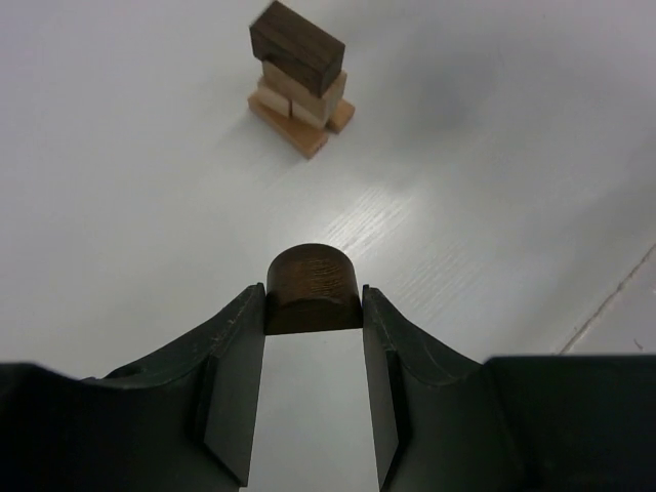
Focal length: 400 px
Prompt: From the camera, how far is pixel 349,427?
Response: The depth is 31.0 cm.

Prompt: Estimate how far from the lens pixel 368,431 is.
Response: The depth is 31.1 cm.

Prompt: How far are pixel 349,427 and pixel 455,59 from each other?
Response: It comes to 34.9 cm.

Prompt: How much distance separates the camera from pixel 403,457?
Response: Looks like 6.9 cm.

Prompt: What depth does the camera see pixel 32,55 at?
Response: Its depth is about 35.2 cm.

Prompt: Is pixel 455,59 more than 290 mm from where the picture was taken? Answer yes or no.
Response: Yes

